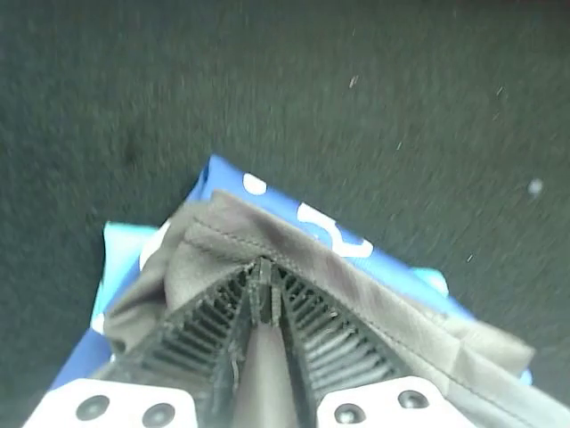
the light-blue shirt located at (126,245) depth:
16 cm.
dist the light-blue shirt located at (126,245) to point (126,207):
2 cm.
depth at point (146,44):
18 cm.
